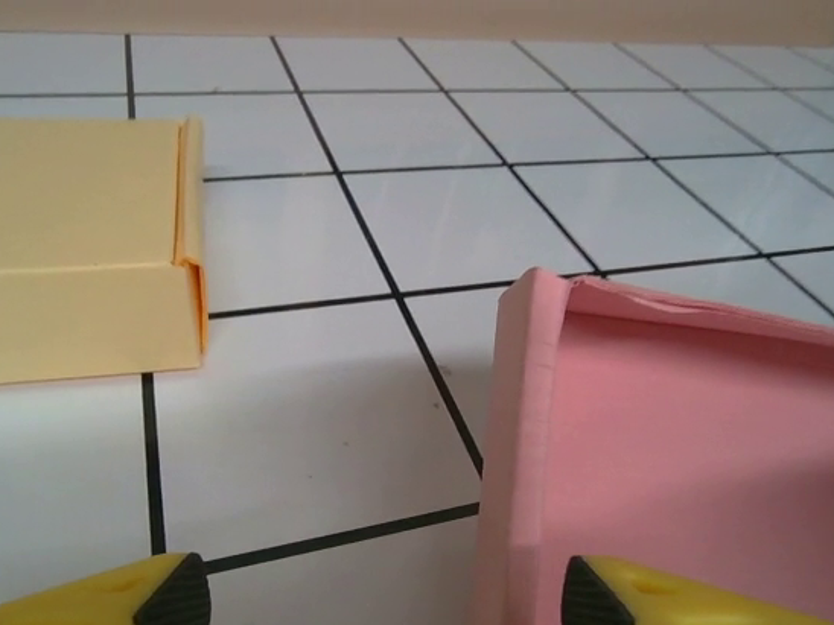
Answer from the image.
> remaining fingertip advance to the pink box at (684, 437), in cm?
Close to 6.3 cm.
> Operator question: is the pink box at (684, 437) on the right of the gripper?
Yes.
